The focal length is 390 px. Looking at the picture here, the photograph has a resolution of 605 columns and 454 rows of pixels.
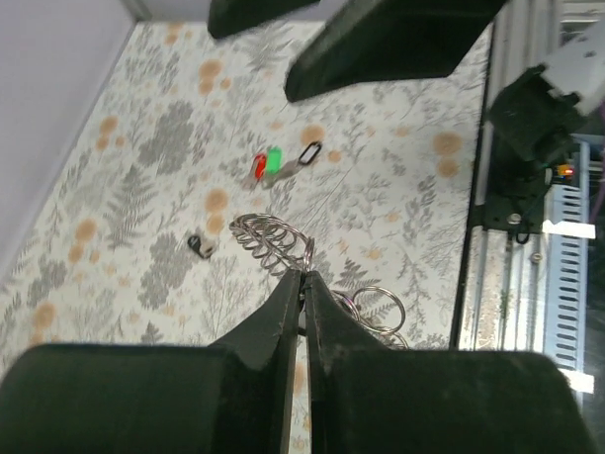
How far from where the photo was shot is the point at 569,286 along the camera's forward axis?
44.4 cm

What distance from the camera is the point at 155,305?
0.56 m

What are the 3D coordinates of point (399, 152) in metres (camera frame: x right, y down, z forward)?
(0.143, -0.109, 0.562)

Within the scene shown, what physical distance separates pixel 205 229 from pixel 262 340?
529mm

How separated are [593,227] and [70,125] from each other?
880 mm

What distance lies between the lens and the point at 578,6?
0.59 m

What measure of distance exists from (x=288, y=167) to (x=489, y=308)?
34.2cm

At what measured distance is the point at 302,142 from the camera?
0.61m

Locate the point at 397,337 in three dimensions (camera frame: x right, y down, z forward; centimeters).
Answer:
(11.7, 13.6, 46.8)

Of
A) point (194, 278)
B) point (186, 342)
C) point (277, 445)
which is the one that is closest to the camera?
point (277, 445)

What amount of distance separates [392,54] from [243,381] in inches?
4.61

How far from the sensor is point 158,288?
573mm

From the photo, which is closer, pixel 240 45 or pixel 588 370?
pixel 588 370

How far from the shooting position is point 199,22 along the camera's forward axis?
30.84 inches

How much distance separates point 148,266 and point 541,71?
0.56 meters

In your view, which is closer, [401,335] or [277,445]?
[277,445]

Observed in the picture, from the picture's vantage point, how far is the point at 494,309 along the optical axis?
45.5 centimetres

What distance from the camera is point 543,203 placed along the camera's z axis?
0.48 m

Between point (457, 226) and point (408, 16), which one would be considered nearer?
point (408, 16)

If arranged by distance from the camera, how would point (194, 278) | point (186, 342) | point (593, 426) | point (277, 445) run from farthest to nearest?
point (194, 278) > point (186, 342) > point (593, 426) > point (277, 445)

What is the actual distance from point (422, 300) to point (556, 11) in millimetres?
505

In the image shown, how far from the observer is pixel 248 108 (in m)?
0.66

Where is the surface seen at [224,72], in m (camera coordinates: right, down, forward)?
(-0.143, -0.284, 0.710)
